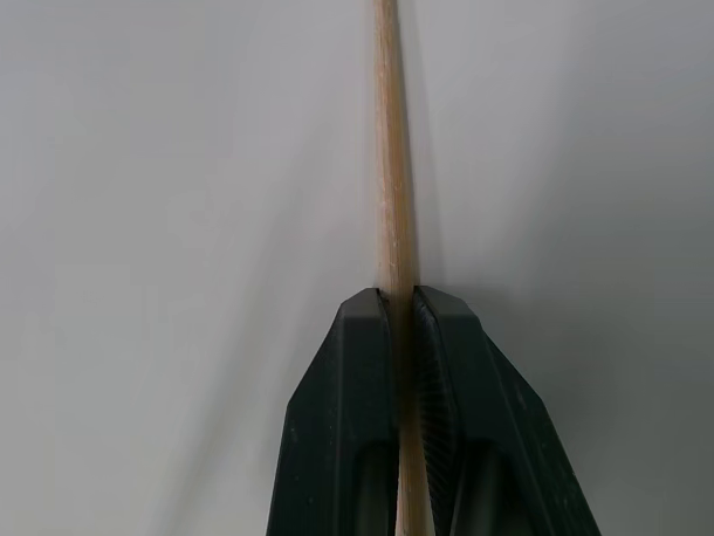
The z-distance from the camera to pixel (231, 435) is 102 mm.
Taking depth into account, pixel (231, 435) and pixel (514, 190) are 85 mm apart.
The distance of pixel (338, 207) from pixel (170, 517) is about 79 mm.
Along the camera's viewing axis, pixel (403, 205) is 104 mm out.
